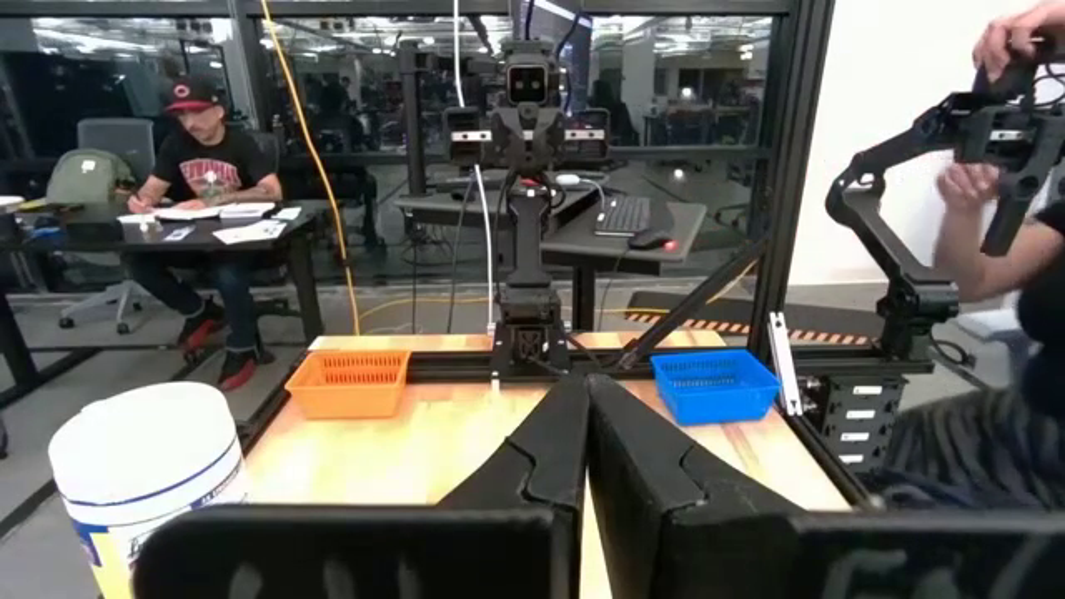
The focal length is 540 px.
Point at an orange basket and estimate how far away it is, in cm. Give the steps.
Location: (320, 385)
Endpoints: (287, 385), (403, 385)
Size in pixels = 403 - 287 = 116 px
Actual size ≈ 15.9 cm
Depth = focal length × actual size / size in pixels = 540 × 15.9 / 116 = 74.0 cm
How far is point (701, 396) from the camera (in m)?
0.71
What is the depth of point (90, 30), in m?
2.96
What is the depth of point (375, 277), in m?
3.52
